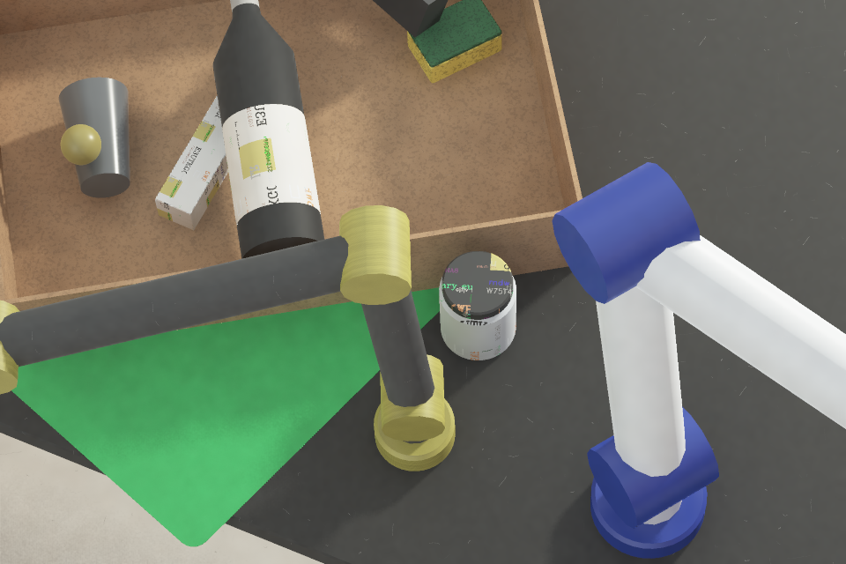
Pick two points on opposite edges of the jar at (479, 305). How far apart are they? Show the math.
Actual size ≈ 7.7 cm
Edge pixels: (440, 305), (515, 305)
Size in the image = 515 - 440 = 75 px
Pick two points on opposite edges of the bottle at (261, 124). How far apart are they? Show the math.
Actual size ≈ 8.7 cm
Edge pixels: (222, 131), (304, 118)
Size in the image = √((304 - 222)² + (131 - 118)²) = 83 px
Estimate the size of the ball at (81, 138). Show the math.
Actual size ≈ 4.1 cm
Edge pixels: (81, 124), (81, 164)
Size in the image = 164 - 124 = 40 px
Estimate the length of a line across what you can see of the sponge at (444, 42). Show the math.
Actual size ≈ 9.5 cm
Edge pixels: (416, 57), (494, 18)
Size in the image = √((494 - 416)² + (57 - 18)²) = 87 px
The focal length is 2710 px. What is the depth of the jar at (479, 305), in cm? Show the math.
Depth = focal length × actual size / size in the image = 2710 × 7.7 / 75 = 278.2 cm
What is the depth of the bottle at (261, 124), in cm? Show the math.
Depth = focal length × actual size / size in the image = 2710 × 8.7 / 83 = 284.1 cm
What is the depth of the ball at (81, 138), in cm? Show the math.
Depth = focal length × actual size / size in the image = 2710 × 4.1 / 40 = 277.8 cm
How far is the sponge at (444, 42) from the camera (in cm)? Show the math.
Depth = focal length × actual size / size in the image = 2710 × 9.5 / 87 = 295.9 cm
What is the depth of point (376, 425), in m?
2.762
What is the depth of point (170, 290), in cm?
241.9
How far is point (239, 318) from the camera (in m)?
2.853
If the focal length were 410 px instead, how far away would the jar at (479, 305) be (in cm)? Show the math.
Depth = focal length × actual size / size in the image = 410 × 7.7 / 75 = 42.1 cm
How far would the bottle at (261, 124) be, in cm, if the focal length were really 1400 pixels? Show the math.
Depth = focal length × actual size / size in the image = 1400 × 8.7 / 83 = 146.7 cm
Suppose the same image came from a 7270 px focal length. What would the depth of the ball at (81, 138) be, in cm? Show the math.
Depth = focal length × actual size / size in the image = 7270 × 4.1 / 40 = 745.2 cm
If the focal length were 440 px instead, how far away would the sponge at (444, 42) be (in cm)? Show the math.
Depth = focal length × actual size / size in the image = 440 × 9.5 / 87 = 48.0 cm
